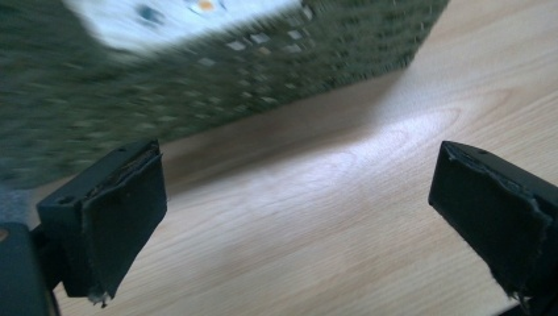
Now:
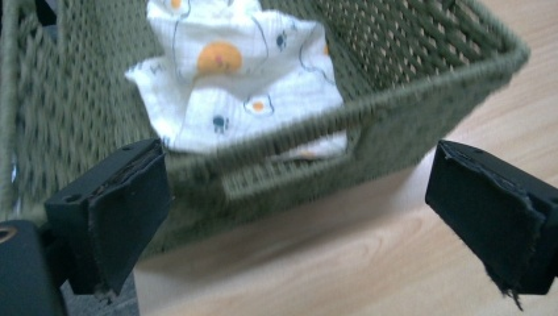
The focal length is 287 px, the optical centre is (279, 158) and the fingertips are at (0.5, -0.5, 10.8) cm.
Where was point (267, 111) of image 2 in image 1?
[219, 10]
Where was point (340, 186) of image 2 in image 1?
[302, 93]
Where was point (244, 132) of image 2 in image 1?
[185, 31]
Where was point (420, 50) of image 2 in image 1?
out of view
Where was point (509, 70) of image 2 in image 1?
out of view
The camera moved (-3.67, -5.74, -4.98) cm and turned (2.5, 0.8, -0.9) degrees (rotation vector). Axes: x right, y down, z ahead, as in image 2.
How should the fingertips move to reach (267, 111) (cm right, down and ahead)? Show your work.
Same point in image 1: (219, 10)
Lens distortion: small
Corrected for the turn = (219, 10) rotated by (-2.5, -0.8, 0.9) degrees = (218, 24)
Parallax in y = 24 - 111 = -87 px
Pixels from centre = 24 - 158 = -134 px
Depth = (focal length * move down - pixels from centre * move ahead) / parallax = (287 * (-5.74) - (-134) * (-4.98)) / (-87) = (-1647.38 - 667.32) / (-87) = -2314.7 / (-87) = 26.6 cm
Right of the camera = (x - centre x) * depth / focal length = (267 - 279) * 26.6 / 287 = -1.1 cm
Down from the camera = (y - centre y) * depth / focal length = (111 - 158) * 26.6 / 287 = -4.4 cm
Offset = (right, down, depth) - fingertips = (-1.1, -4.4, 26.6) - (0.5, -0.5, 10.8) = (-1.6, -3.9, 15.8) cm
Between the fingers? no
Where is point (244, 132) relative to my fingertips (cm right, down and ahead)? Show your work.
Same point in image 1: (185, 31)
Lens distortion: small
Corrected for the turn = (185, 31) rotated by (-2.5, -0.8, 0.9) degrees = (184, 44)
Parallax in y = 44 - 132 = -88 px
Pixels from centre = 44 - 158 = -114 px
Depth = (focal length * move down - pixels from centre * move ahead) / parallax = (287 * (-5.74) - (-114) * (-4.98)) / (-88) = (-1647.38 - 567.72) / (-88) = -2215.1 / (-88) = 25.2 cm
Right of the camera = (x - centre x) * depth / focal length = (244 - 279) * 25.2 / 287 = -3.1 cm
Down from the camera = (y - centre y) * depth / focal length = (132 - 158) * 25.2 / 287 = -2.3 cm
Offset = (right, down, depth) - fingertips = (-3.1, -2.3, 25.2) - (0.5, -0.5, 10.8) = (-3.6, -1.8, 14.4) cm
Between the fingers? no
